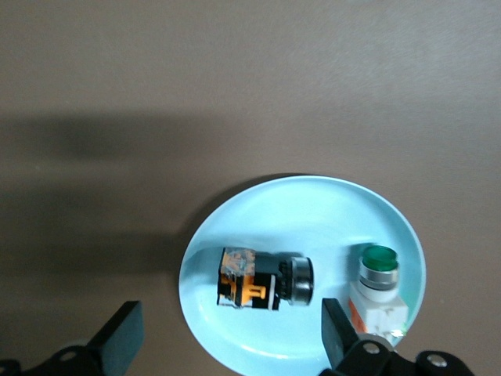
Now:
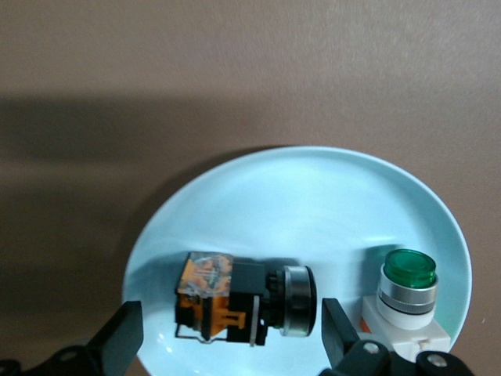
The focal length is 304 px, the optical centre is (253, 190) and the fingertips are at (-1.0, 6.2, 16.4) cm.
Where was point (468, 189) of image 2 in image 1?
[422, 203]
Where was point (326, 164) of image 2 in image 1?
[320, 185]
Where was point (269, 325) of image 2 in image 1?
[281, 297]
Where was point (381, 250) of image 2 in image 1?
[361, 246]
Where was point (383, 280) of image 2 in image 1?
[362, 267]
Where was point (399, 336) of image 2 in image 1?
[372, 306]
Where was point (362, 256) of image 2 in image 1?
[347, 251]
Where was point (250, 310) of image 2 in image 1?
[268, 286]
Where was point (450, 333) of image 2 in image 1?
[409, 305]
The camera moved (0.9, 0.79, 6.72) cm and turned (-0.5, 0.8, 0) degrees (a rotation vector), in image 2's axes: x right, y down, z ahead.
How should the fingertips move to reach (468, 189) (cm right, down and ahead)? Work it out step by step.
Match in image 1: (422, 203)
Lens distortion: small
With the camera's turn undone = (422, 203) rotated by (0.5, -0.8, 0) degrees = (416, 200)
Disparity in x = 416 − 468 = -52 px
Pixels from centre = 416 − 253 = 163 px
Depth = (focal length × move right − pixels from centre × move ahead) ÷ disparity = (304 × 0.9 − 163 × 6.72) ÷ (-52) = (273.6 − 1095.36) ÷ (-52) = -821.76 ÷ (-52) = 15.8 cm
Right of the camera ≈ 11.3 cm
Down from the camera ≈ 0.0 cm
Offset = (right, down, depth) − fingertips = (11.3, 0.0, 15.8) − (-1.0, 6.2, 16.4) = (12.3, -6.2, -0.6) cm
Would closing now pinch that exact spot? no
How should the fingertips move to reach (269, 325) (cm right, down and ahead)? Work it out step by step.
Match in image 1: (281, 297)
Lens distortion: small
With the camera's turn undone = (281, 297) rotated by (0.5, -0.8, 0) degrees = (277, 294)
Disparity in y = 294 − 325 = -31 px
Pixels from centre = 294 − 190 = 104 px
Depth = (focal length × move down − pixels from centre × move ahead) ÷ disparity = (304 × 0.79 − 104 × 6.72) ÷ (-31) = (240.16 − 698.88) ÷ (-31) = -458.72 ÷ (-31) = 14.8 cm
Right of the camera = (x − centre x) × depth ÷ focal length = (269 − 253) × 14.8 ÷ 304 = 0.8 cm
Down from the camera = (y − centre y) × depth ÷ focal length = (325 − 190) × 14.8 ÷ 304 = 6.6 cm
Offset = (right, down, depth) − fingertips = (0.8, 6.6, 14.8) − (-1.0, 6.2, 16.4) = (1.8, 0.4, -1.6) cm
Would closing now pinch that exact spot? yes
